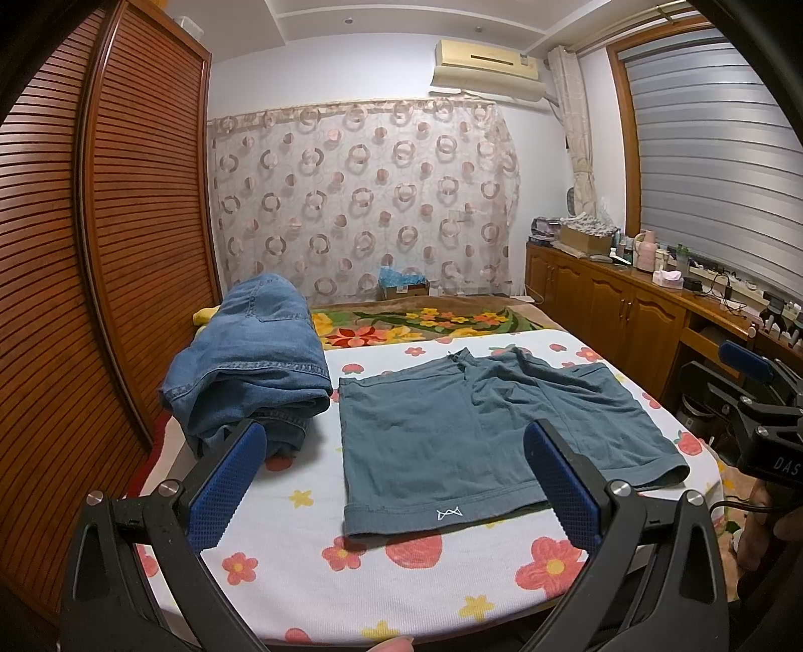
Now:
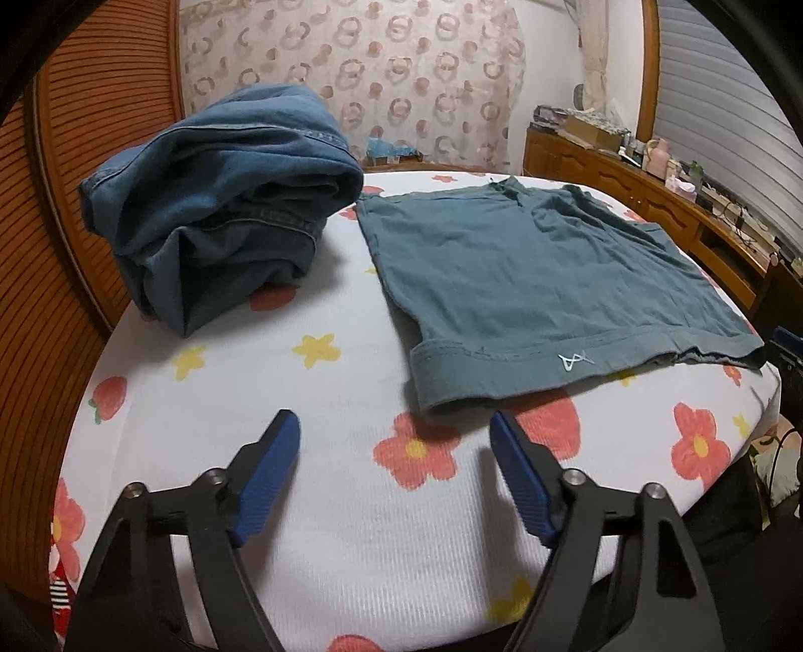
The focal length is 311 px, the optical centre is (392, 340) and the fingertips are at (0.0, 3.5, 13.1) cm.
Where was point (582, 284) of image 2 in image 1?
[486, 453]
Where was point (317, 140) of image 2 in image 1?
[301, 372]
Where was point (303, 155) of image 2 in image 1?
[291, 388]
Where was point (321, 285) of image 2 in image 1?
[308, 457]
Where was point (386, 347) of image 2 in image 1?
[338, 500]
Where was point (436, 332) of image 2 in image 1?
[356, 499]
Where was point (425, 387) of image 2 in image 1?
[346, 525]
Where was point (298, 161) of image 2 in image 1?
[289, 395]
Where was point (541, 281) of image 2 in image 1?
[451, 455]
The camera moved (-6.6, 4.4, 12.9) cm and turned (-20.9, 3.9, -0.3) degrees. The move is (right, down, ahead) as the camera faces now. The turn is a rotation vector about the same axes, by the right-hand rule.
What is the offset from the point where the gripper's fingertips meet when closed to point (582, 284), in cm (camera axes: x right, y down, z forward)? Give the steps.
In image 1: (486, 453)
Lens distortion: too large to triangulate
Estimated depth ≈ 19.6 cm
Right of the camera ≈ 14.1 cm
Down from the camera ≈ -4.1 cm
From the fingertips = (right, down, depth) - fingertips = (14.1, -4.1, 19.6) - (0.0, 3.5, 13.1) = (14.1, -7.6, 6.5) cm
Between the fingers? no
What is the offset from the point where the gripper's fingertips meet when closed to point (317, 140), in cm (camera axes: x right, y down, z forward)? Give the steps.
In image 1: (301, 372)
Lens distortion: too large to triangulate
Estimated depth ≈ 15.4 cm
Right of the camera ≈ -4.5 cm
Down from the camera ≈ -11.9 cm
From the fingertips = (right, down, depth) - fingertips = (-4.5, -11.9, 15.4) - (0.0, 3.5, 13.1) = (-4.5, -15.4, 2.3) cm
Between the fingers? no
